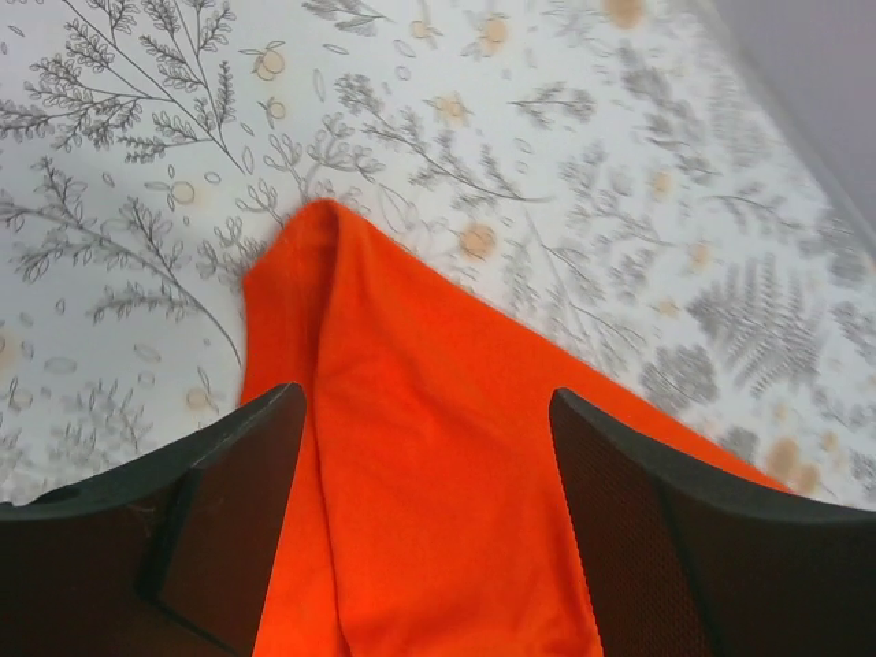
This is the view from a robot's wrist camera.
Prompt: If we only count the gripper's forward direction, how far is the orange cloth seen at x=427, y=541 from the fingertips?
Response: That'd be 0.016 meters.

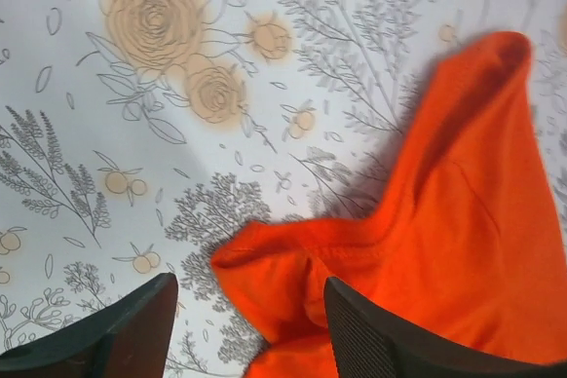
Prompt: If we only count the gripper's forward direction, how far is the orange cloth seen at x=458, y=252 from the fingertips?
Response: That'd be 0.079 meters.

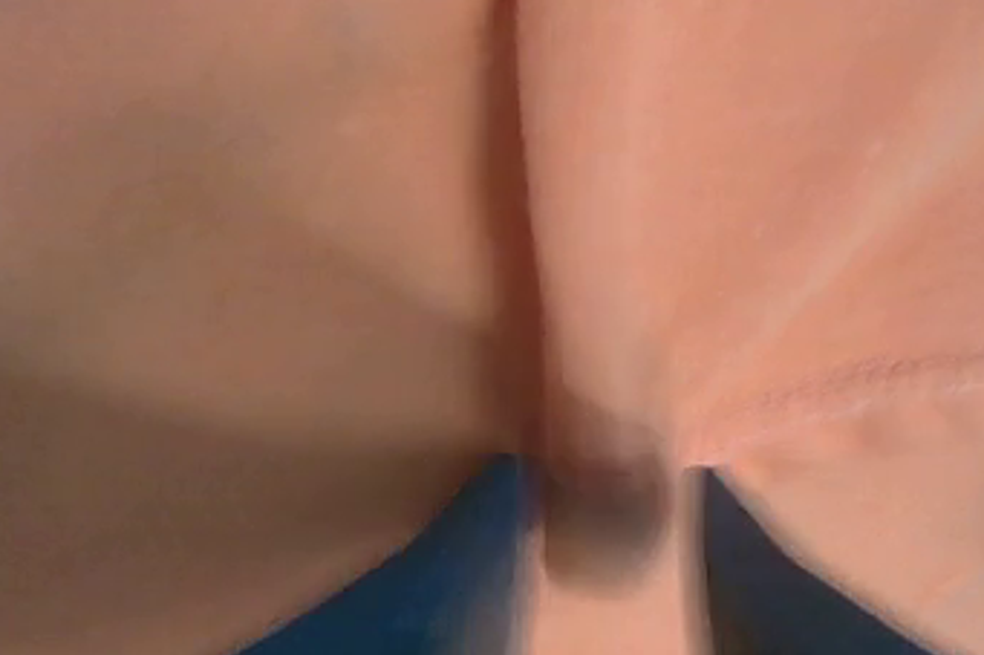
Prompt: If we only count the gripper's forward direction, how far is the orange cloth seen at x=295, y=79 from the fingertips?
Response: That'd be 0.007 meters.

